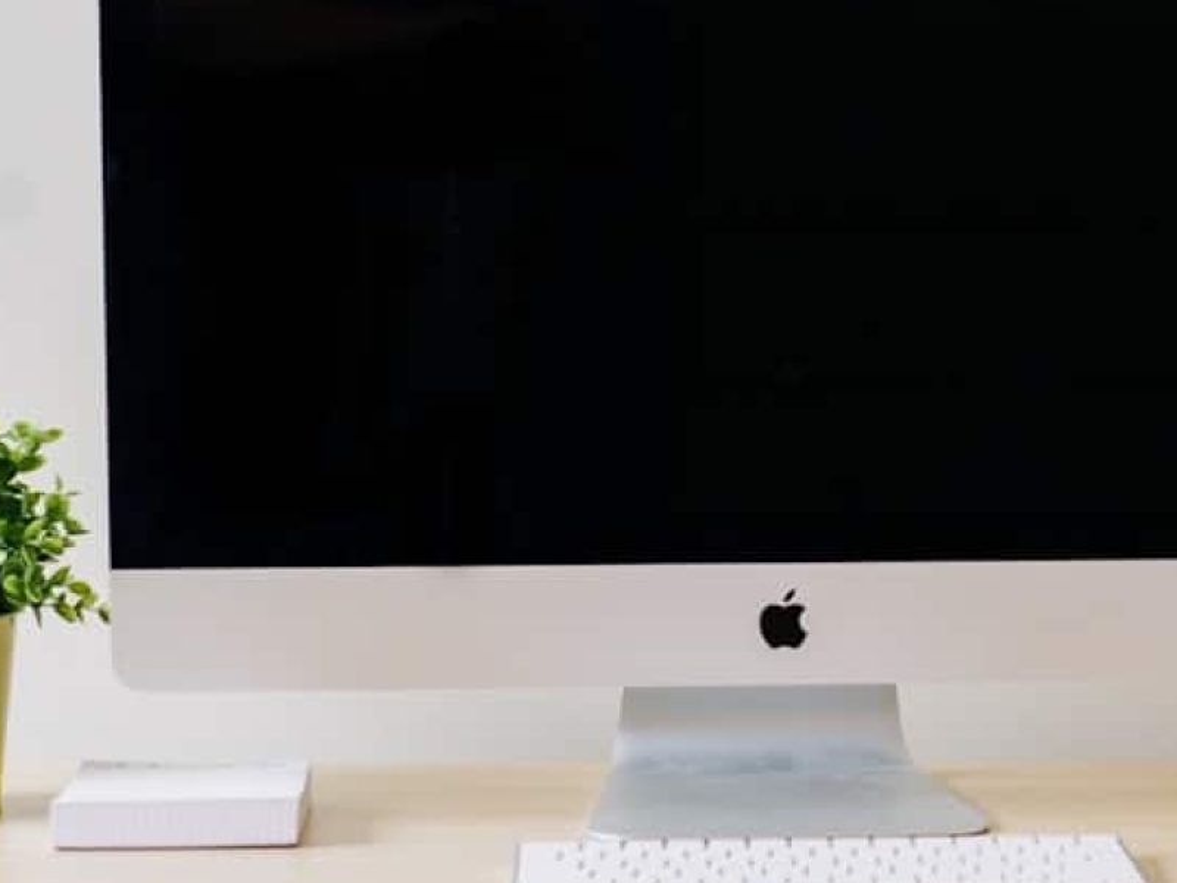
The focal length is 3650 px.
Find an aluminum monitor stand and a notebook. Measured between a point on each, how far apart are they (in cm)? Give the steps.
Aluminum monitor stand: pixel (768, 768), depth: about 178.0 cm
Notebook: pixel (183, 807), depth: about 166.4 cm
Difference across the image: about 26.7 cm
Depth difference = 178.0 - 166.4 = 11.6 cm
Distance = sqrt(difference across the image^2 + depth difference^2) = sqrt(26.7^2 + 11.6^2) = 29.1 cm
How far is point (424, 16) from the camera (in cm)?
168.9
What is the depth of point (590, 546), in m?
1.701
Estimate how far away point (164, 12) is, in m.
1.672
